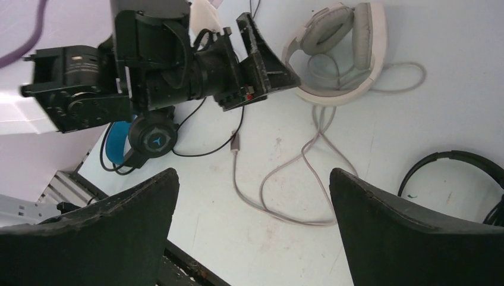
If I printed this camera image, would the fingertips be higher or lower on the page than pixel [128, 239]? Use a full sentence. In the camera image, the fingertips appear higher than pixel [128, 239].
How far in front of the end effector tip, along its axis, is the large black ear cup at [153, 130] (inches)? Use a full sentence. For the fingertips to be even with the large black ear cup at [153, 130], the arm must advance 10.6 inches.
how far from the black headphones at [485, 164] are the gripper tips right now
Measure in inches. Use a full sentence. The black headphones at [485, 164] sit 14.7 inches from the gripper's fingertips.
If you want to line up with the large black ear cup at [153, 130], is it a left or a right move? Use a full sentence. The lateral correction needed for the large black ear cup at [153, 130] is to the left.
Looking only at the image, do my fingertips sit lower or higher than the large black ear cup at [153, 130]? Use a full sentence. The fingertips are lower in the image.
